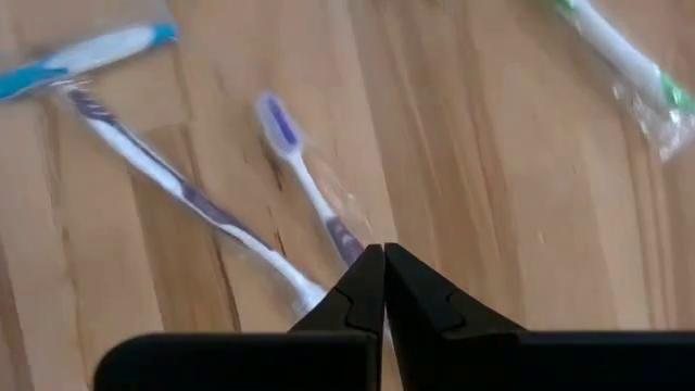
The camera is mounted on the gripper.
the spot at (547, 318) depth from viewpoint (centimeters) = 15.6
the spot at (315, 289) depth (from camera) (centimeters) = 17.0
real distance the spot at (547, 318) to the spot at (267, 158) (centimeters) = 14.9
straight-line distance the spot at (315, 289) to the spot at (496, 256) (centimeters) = 8.6
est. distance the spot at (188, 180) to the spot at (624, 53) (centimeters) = 20.8
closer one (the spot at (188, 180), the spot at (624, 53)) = spot at (624, 53)
